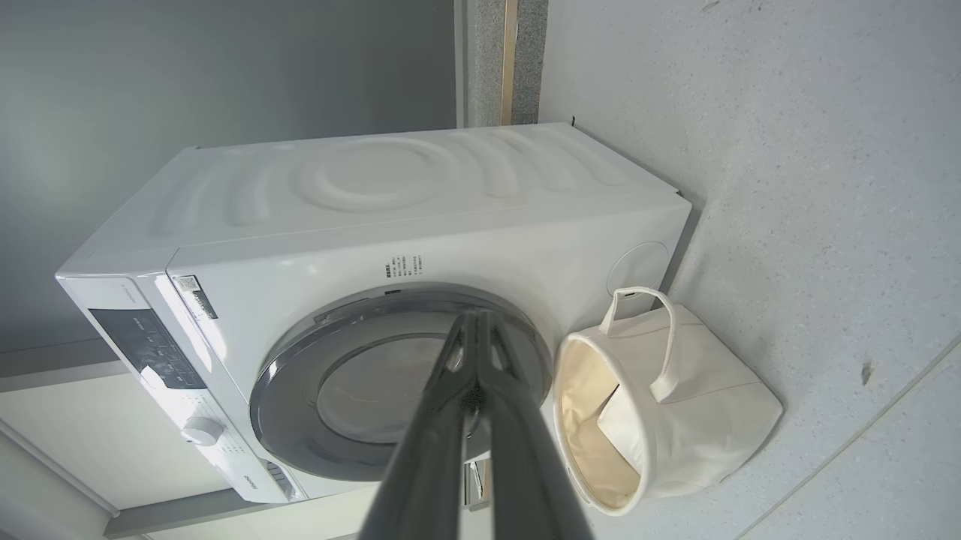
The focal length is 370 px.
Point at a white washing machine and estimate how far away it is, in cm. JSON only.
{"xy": [275, 280], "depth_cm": 43.0}
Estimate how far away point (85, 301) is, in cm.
39.0
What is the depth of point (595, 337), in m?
0.525
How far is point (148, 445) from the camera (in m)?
1.296
